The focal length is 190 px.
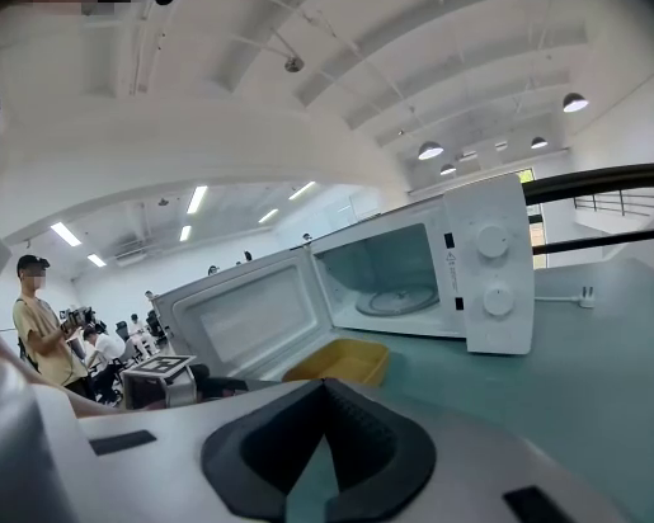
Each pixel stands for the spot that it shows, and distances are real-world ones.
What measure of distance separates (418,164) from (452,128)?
1.459 m

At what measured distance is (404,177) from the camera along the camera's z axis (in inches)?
229.89

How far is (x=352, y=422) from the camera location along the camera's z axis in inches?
2.70

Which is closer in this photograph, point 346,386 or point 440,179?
point 346,386

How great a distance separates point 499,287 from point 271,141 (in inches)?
129.36

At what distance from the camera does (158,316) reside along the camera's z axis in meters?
0.268

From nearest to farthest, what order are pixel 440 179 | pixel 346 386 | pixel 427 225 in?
1. pixel 346 386
2. pixel 427 225
3. pixel 440 179

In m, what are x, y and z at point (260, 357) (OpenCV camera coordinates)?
(-0.145, 0.206, 0.371)

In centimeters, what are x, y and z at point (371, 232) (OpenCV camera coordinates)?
(8.2, -5.4, 35.1)

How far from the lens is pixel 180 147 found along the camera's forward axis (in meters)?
1.749

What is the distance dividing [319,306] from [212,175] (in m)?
2.319

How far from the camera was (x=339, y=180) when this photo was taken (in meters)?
3.721

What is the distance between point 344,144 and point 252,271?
176.65 inches

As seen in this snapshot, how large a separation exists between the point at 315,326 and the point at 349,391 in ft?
1.310

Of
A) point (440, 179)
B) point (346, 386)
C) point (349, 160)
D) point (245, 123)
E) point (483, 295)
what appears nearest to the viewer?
point (346, 386)

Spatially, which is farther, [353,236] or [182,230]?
[182,230]

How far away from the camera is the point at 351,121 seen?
13.538 ft

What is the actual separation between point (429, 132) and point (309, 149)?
12.208 feet

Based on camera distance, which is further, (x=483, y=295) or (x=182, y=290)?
(x=182, y=290)

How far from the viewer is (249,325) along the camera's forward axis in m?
0.377

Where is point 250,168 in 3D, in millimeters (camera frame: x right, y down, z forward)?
(-1008, -1268, 2382)

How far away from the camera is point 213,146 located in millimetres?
2035

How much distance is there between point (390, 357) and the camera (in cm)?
32.3
